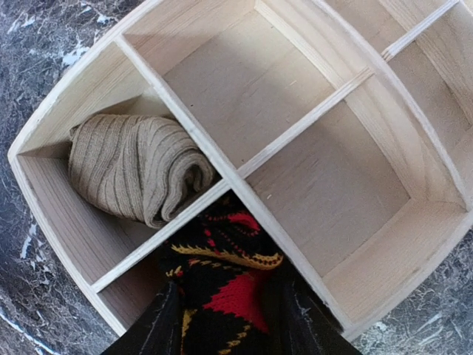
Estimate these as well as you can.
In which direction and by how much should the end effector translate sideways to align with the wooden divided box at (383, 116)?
2.9 inches to the right
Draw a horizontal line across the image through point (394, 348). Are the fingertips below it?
no
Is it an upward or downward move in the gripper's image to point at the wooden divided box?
up
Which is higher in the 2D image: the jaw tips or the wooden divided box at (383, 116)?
the wooden divided box at (383, 116)
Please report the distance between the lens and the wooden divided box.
around 4.0 inches
